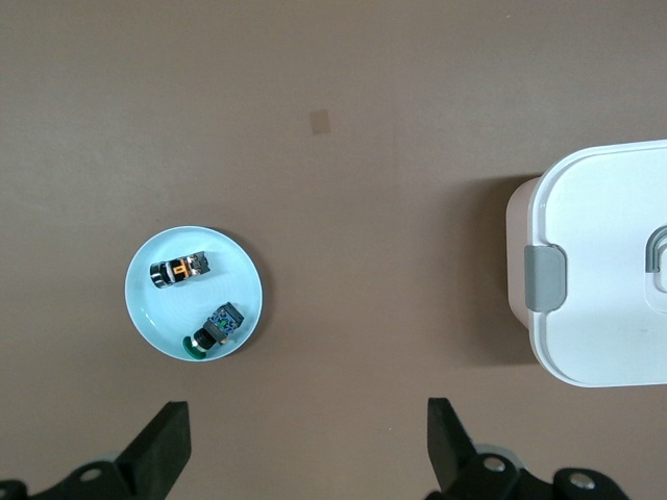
depth of the toy truck at pixel (180, 269)
Use cm. A rough figure will do. 51 centimetres
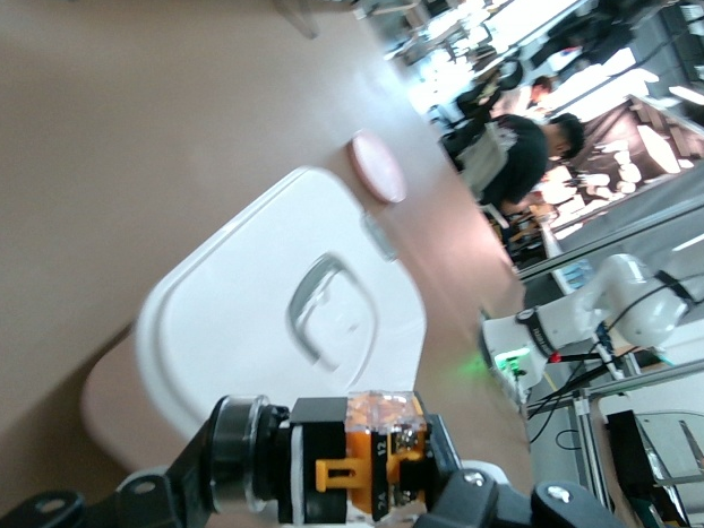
depth of the switch at pixel (366, 457)
Use cm. A rough figure will do. 12 centimetres
